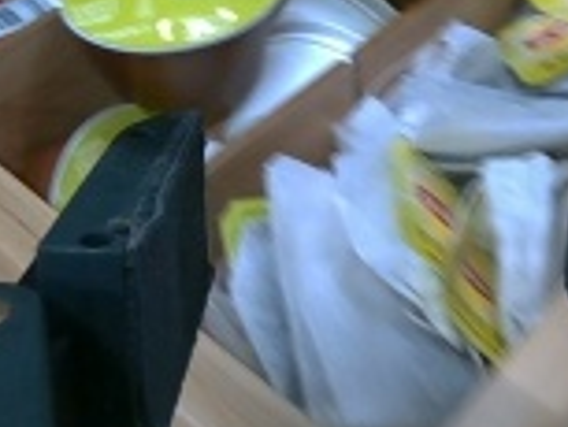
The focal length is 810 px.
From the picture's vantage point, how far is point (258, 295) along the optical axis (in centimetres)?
14.1

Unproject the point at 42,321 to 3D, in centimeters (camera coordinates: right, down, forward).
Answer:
(-2.0, 0.9, 7.0)

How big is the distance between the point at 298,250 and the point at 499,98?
0.06 metres

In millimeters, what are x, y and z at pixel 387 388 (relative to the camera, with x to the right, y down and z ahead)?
(16, 27, 127)

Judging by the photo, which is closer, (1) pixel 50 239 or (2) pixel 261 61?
(1) pixel 50 239

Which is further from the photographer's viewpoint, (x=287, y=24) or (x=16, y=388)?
(x=287, y=24)

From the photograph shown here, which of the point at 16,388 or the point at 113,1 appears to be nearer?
the point at 16,388

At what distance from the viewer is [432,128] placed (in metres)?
0.16

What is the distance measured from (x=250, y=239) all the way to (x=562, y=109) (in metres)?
0.07

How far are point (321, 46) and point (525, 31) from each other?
5.5 cm

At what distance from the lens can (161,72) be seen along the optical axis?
6.93 inches

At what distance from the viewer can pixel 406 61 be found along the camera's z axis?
18.4cm

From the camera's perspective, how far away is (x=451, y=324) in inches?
5.34

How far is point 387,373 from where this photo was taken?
5.06 inches

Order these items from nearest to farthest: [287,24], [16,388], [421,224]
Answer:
1. [16,388]
2. [421,224]
3. [287,24]

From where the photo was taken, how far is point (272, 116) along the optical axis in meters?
0.16

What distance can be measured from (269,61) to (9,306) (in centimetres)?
13.6

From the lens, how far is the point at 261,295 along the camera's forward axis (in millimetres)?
141

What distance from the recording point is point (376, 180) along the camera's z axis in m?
0.15

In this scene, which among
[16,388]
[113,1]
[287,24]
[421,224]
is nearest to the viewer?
[16,388]

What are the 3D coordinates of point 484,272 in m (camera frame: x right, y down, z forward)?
(0.036, 0.010, 0.143)

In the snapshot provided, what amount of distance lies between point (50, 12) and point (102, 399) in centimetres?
14.5

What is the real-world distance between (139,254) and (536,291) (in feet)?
0.29
